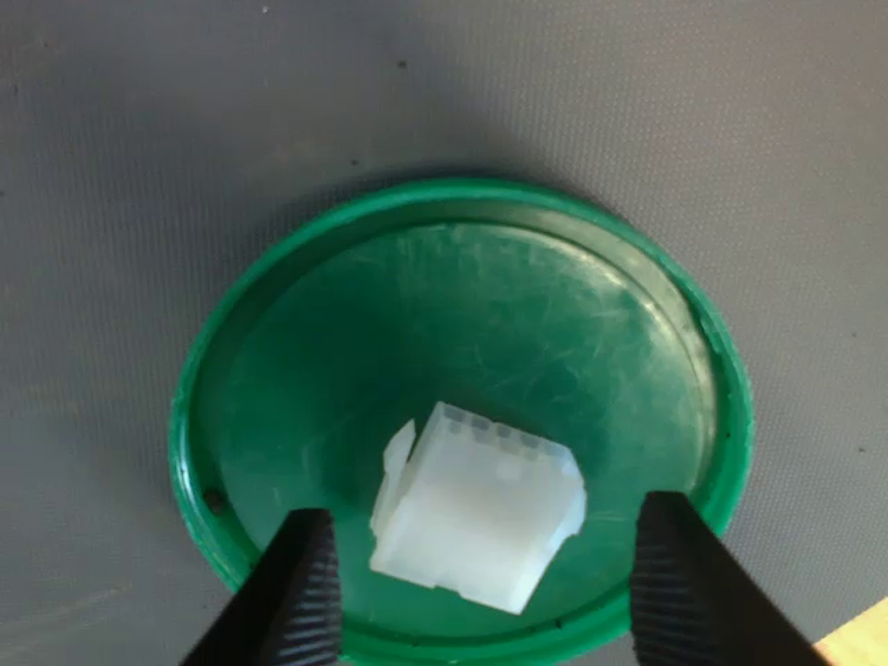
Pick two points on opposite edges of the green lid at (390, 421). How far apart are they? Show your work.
Real size ≈ 8.7 cm
Endpoints: (169, 421), (752, 421)
Size in pixels = 752 − 169 = 583 px
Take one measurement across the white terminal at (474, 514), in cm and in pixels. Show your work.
Real size ≈ 2.7 cm
Endpoints: (451, 590), (503, 424)
Size in pixels = √((503 − 451)² + (590 − 424)²) = 174 px
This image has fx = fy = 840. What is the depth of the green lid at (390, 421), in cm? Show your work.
Distance = focal length × real size / size in pixels = 840 × 8.7 / 583 = 12.5 cm
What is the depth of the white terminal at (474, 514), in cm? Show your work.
Distance = focal length × real size / size in pixels = 840 × 2.7 / 174 = 13.0 cm
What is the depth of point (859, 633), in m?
0.159
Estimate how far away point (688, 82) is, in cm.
11.2
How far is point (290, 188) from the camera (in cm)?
11.6
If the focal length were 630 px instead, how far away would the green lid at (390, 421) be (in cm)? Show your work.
Distance = focal length × real size / size in pixels = 630 × 8.7 / 583 = 9.4 cm
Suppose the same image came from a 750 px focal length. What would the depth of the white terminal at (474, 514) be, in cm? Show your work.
Distance = focal length × real size / size in pixels = 750 × 2.7 / 174 = 11.6 cm
